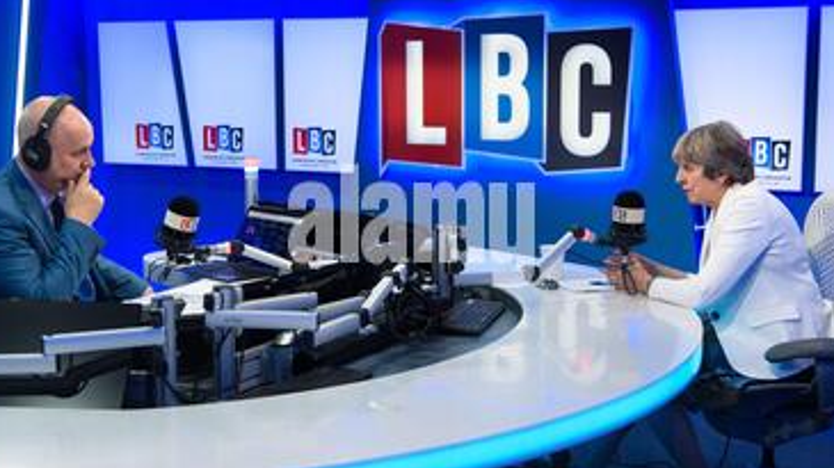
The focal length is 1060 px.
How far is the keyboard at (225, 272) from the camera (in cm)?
387.7
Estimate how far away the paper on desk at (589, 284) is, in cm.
372.9
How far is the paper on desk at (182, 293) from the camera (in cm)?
330.6
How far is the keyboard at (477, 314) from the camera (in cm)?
315.8
